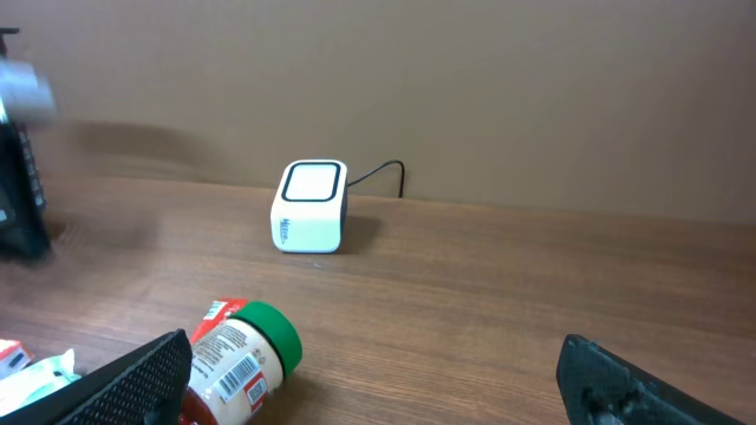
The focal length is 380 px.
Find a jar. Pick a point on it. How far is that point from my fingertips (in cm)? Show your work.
Where the fingertips would meet: at (373, 352), depth ≈ 9.5 cm
Jar: at (248, 352), depth ≈ 26.5 cm
Ahead = object depth - fingertip depth = 26.5 - 9.5 = 17.0 cm
Right of the fingertips ≈ -8.7 cm
Down from the fingertips ≈ 6.3 cm
Total distance = sqrt(ahead^2 + right^2 + down^2) = sqrt(17.0^2 + (-8.7)^2 + 6.3^2) = 20.1 cm
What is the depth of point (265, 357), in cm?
27.2
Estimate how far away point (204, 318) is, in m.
0.377
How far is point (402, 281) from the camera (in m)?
0.435
